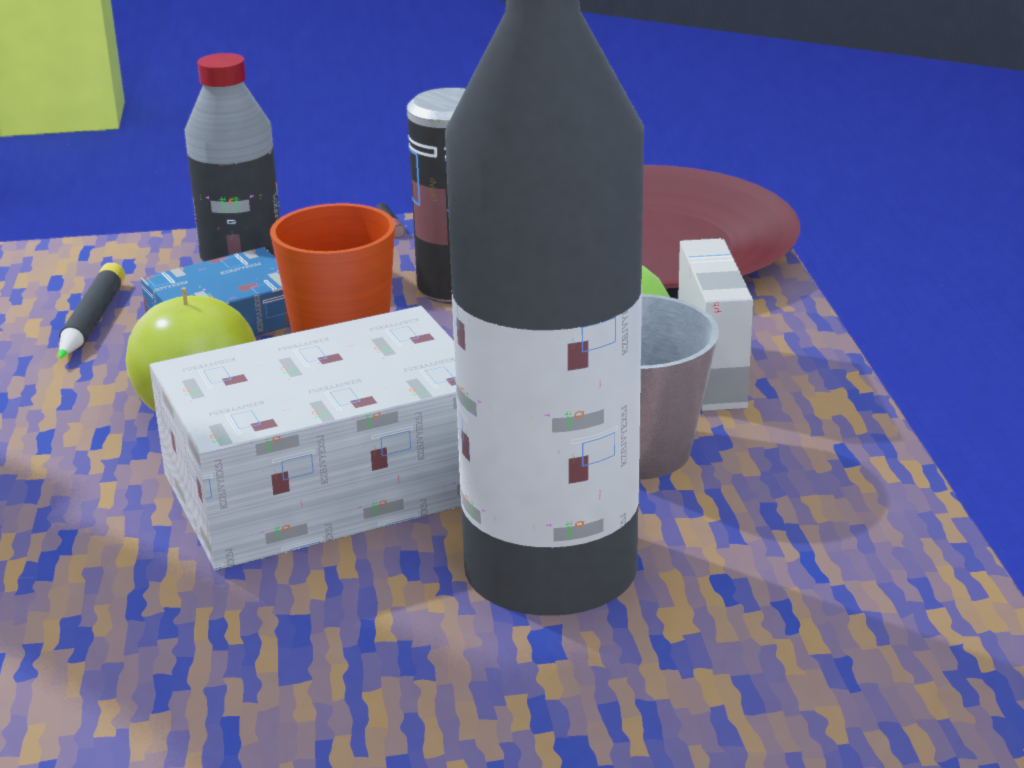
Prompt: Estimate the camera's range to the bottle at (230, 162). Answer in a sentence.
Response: I'd say 111.8 centimeters.

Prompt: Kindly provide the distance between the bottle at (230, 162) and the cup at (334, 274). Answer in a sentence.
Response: It comes to 18.6 centimeters.

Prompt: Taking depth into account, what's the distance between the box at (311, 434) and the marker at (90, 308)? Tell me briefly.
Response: About 31.1 centimeters, straight-line.

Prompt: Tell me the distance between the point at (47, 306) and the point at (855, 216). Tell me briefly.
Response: 260.9 centimeters or so.

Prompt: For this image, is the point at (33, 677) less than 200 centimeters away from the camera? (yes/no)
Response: Yes

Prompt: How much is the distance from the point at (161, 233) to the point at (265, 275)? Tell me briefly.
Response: Estimated: 17.1 centimeters.

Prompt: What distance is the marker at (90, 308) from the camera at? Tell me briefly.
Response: Around 110.3 centimeters.

